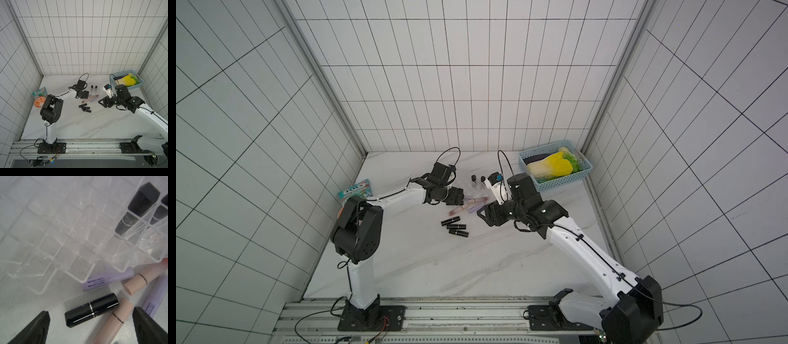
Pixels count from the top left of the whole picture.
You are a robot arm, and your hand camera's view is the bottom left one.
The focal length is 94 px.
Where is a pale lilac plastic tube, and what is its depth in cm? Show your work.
Pixel: (106, 280)
Edges: (81, 286), (133, 270)
Size in the image = sqrt((133 - 81)^2 + (286 - 270)^2) = 54 px
Physical size ≈ 8.3 cm
Distance = focal length * physical size / size in the image = 94 * 8.3 / 54 = 14.4 cm
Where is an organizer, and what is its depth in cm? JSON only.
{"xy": [27, 263], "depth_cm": 14.1}
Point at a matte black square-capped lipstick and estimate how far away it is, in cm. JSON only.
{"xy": [134, 210], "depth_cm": 10.4}
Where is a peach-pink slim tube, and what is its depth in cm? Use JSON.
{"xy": [116, 320], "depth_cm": 12.9}
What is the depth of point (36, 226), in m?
0.15
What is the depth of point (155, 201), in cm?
8.9
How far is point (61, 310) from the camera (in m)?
0.14
